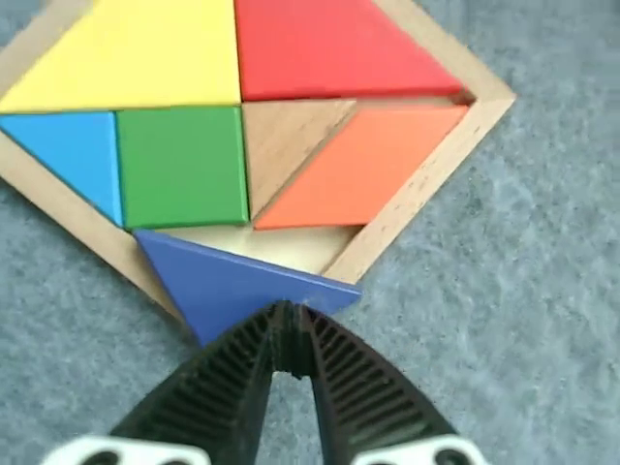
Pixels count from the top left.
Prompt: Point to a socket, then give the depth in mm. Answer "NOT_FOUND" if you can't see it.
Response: NOT_FOUND

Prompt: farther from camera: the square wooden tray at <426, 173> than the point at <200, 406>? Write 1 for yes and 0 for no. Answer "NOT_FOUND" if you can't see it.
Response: 1

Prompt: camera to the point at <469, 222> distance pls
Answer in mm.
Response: Around 146 mm.

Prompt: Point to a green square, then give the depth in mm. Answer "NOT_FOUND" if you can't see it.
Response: <181, 165>, 128 mm

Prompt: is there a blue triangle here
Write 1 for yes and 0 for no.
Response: 1

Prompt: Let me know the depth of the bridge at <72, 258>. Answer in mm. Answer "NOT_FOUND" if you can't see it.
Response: NOT_FOUND

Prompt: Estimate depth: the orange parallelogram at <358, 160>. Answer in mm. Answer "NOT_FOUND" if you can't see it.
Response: Around 134 mm.

